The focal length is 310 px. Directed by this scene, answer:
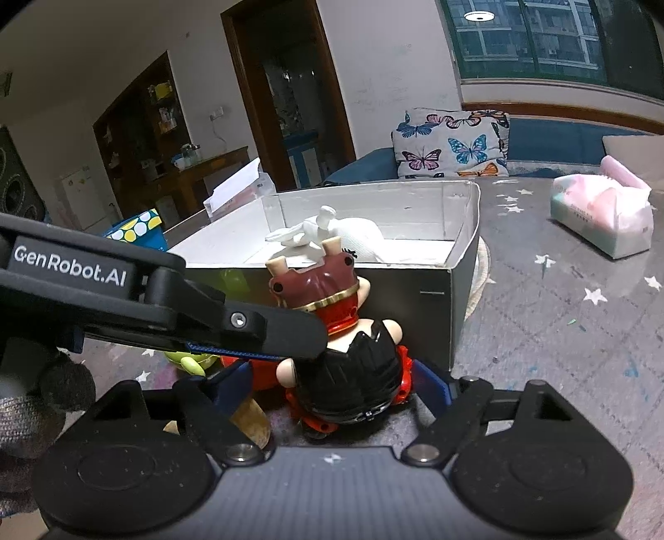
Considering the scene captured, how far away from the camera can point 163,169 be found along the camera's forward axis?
3564 millimetres

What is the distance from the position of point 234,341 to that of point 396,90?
210.2 cm

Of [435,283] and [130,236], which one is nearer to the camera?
[435,283]

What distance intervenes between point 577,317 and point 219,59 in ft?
9.623

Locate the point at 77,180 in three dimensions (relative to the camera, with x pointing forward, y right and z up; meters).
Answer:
(2.946, -3.498, 1.462)

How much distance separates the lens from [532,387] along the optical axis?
3.06 inches

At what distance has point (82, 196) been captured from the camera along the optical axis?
3.049 m

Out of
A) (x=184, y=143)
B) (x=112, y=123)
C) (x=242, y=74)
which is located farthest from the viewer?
(x=112, y=123)

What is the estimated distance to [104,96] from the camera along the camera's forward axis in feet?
8.721

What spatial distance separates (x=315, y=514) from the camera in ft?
0.131

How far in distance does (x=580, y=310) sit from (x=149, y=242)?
615 mm

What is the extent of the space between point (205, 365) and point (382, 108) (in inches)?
81.49

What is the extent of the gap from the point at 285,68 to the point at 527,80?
2.951 meters

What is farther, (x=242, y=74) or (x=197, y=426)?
(x=242, y=74)

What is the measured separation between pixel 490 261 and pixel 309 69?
3957 mm

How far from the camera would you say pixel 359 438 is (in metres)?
0.155

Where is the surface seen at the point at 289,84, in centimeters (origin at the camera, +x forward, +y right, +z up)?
(337.0, -55.6, 263.1)

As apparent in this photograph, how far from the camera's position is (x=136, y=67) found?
2.277 m

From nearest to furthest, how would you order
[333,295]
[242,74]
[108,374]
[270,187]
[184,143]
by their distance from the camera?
[333,295], [108,374], [270,187], [242,74], [184,143]

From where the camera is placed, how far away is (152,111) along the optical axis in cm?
261.7

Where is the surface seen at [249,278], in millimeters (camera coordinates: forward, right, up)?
(203, -56, 6)

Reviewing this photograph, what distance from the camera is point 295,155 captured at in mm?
3131

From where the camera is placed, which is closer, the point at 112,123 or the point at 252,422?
the point at 252,422
